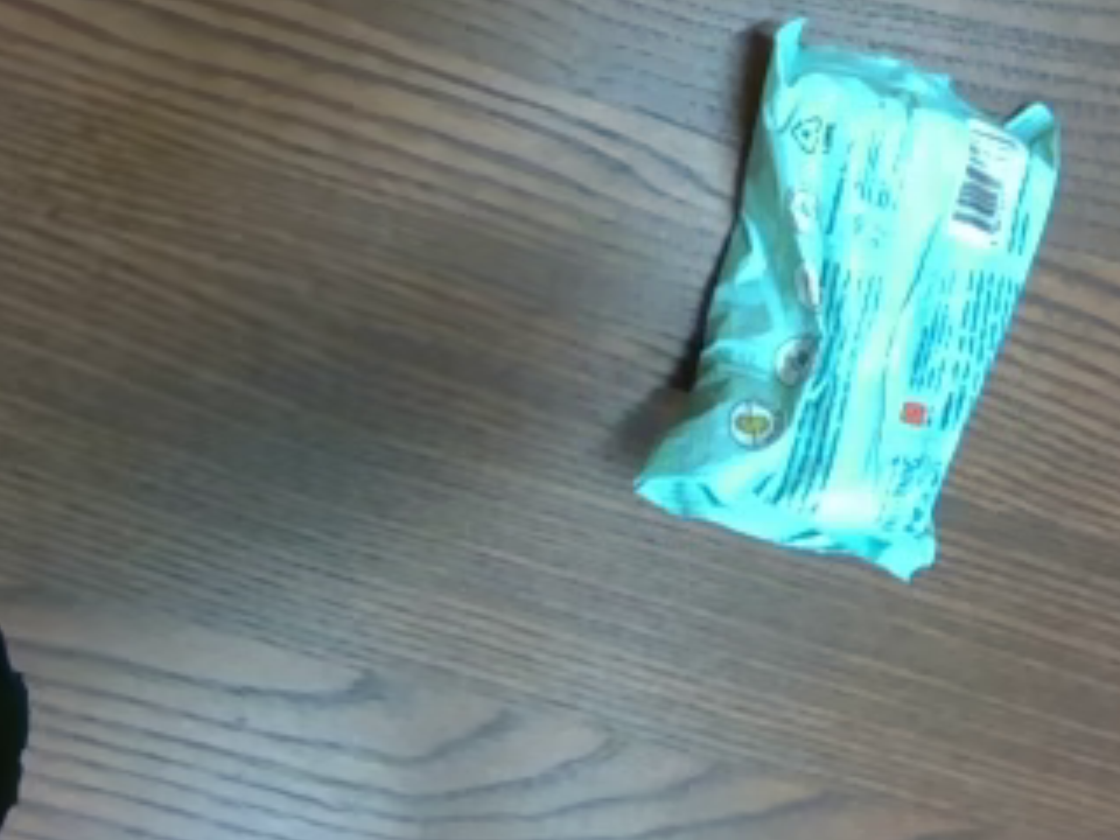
The teal packet located at <894, 183> would linger in the frame longest under a pan in which direction, right or left?

right

In an unaltered print of this photo, which half, left or right, should you tell a friend to check for the teal packet located at <894, 183>?

right

